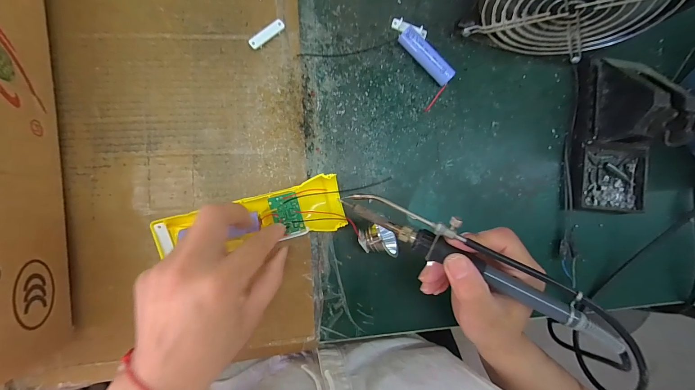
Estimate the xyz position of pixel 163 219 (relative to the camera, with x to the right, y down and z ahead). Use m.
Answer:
(-0.156, 0.021, 0.261)

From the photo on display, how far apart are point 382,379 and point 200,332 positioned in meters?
0.154

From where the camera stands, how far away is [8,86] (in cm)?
21.0

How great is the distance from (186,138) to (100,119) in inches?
2.81

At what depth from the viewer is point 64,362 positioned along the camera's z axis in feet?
0.853

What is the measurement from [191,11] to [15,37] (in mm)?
123

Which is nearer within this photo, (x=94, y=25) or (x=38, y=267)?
(x=38, y=267)

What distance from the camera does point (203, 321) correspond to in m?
0.180

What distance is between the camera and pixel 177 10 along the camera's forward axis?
27.5 centimetres

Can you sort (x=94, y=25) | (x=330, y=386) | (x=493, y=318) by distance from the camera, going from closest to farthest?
(x=493, y=318) → (x=330, y=386) → (x=94, y=25)

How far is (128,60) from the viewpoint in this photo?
272 mm

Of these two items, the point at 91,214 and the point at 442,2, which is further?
the point at 442,2

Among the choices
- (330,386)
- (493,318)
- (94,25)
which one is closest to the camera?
(493,318)

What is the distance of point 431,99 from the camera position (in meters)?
0.310

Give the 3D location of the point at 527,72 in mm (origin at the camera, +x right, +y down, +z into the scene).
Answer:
(184, -126, 314)

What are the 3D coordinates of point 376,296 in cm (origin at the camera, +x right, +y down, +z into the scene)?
(2.8, 10.1, 30.5)

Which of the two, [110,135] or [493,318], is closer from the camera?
[493,318]

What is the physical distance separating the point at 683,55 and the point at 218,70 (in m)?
0.462

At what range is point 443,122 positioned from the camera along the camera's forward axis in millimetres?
313

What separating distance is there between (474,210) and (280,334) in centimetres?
22.7

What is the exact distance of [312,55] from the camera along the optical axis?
11.67 inches

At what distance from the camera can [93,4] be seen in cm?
26.8

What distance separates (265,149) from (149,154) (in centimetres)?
10.2
